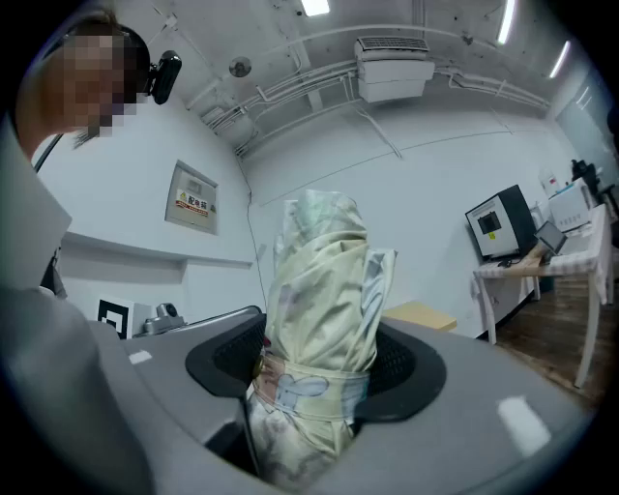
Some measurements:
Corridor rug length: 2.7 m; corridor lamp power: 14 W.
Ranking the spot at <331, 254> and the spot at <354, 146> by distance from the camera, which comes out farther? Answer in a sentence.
The spot at <354, 146> is farther.

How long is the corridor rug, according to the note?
2.7 m

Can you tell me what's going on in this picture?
A fisheye view of a white-walled room shows a folded, pale yellow patterned fabric item, apparently a furled umbrella, upright over a grey surface, with a person leaning in at the left and equipment on a table at the right.

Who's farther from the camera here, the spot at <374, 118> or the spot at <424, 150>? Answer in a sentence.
The spot at <374, 118> is the farther one.

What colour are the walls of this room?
The walls are white.

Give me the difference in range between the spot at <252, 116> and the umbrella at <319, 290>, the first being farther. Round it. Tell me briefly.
Something like 1.3 meters.

